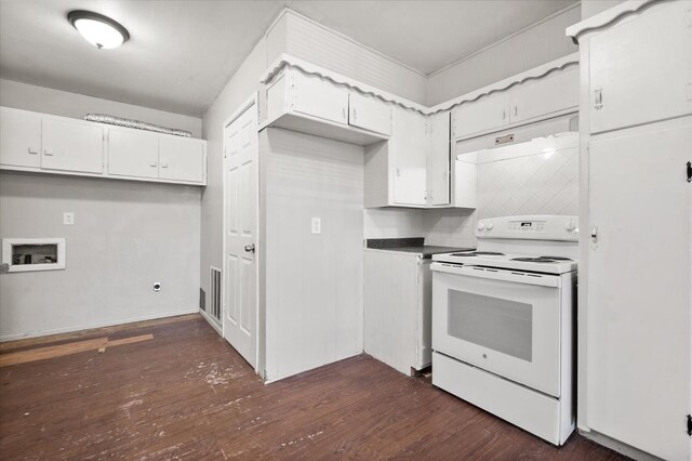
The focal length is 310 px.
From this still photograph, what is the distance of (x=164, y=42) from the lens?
98.0 inches

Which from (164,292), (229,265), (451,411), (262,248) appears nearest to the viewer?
(451,411)

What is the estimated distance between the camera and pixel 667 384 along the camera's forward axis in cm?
139

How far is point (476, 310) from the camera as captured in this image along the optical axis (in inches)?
77.4

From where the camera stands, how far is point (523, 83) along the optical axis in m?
2.18

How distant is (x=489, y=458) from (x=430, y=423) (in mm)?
345

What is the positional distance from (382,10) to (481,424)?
269cm

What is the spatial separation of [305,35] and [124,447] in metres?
2.68

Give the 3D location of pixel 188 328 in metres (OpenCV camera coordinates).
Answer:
(-1.76, 1.09, 3.48)

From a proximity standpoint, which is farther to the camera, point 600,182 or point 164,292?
point 164,292

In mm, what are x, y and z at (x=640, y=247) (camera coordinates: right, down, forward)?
(1383, 79, 1461)

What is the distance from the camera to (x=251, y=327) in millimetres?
2484

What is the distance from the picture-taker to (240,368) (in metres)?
2.49

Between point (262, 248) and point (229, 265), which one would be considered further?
point (229, 265)

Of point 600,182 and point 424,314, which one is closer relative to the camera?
point 600,182

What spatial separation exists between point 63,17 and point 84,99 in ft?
5.07

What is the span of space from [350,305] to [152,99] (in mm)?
3201

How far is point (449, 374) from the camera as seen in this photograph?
6.88ft

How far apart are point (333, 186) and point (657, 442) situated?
2337mm

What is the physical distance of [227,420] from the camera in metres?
1.84

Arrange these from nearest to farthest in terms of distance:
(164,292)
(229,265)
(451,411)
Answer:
(451,411)
(229,265)
(164,292)

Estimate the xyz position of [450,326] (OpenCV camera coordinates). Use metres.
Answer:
(0.71, 0.65, 2.11)

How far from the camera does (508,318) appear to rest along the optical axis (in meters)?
1.81
